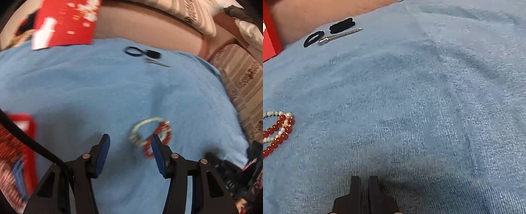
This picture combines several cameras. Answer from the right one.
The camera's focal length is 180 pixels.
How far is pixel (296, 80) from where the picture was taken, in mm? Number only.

237

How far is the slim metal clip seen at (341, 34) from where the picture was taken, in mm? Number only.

300

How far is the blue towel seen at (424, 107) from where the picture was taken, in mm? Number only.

143

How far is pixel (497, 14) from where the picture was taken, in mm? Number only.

219

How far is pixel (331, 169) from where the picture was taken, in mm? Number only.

127

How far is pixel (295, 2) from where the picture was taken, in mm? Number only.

403

